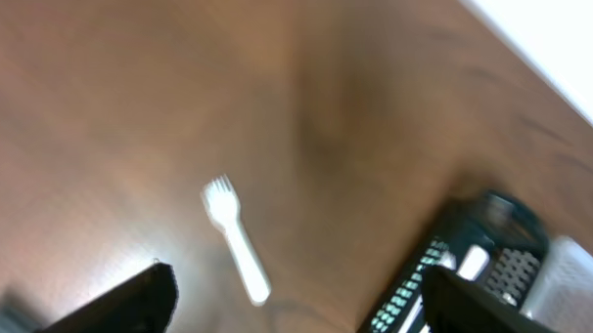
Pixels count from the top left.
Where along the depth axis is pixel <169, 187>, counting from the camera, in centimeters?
38.7 cm.

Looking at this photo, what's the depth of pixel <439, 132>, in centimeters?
47.1 cm.

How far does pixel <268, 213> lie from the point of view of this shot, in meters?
0.409 m.

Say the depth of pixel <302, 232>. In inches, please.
16.3 in.

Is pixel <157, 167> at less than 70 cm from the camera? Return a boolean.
True

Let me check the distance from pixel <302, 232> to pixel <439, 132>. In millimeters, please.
253 mm.

